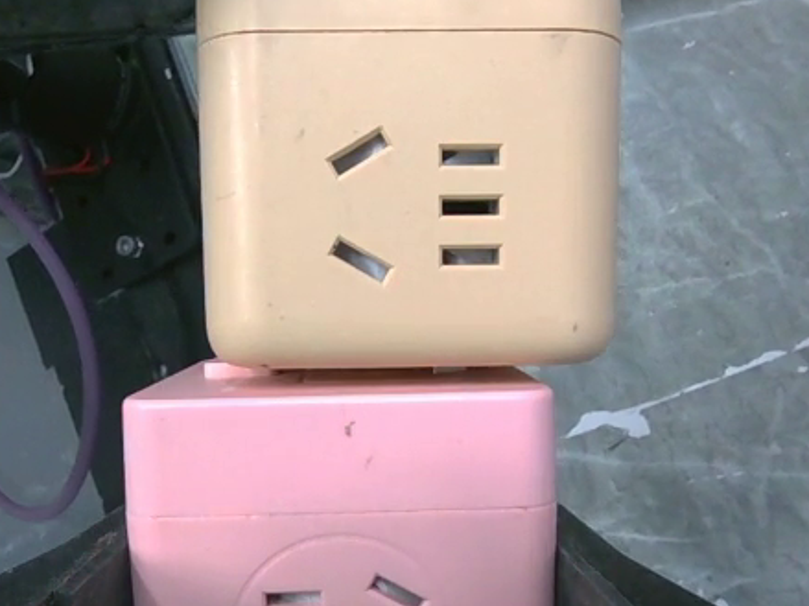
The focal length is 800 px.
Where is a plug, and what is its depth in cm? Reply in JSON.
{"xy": [411, 107], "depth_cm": 10.0}
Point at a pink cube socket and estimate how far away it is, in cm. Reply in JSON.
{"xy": [340, 494], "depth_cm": 10.6}
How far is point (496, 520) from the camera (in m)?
0.11
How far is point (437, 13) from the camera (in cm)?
9.9
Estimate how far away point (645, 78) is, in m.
0.32
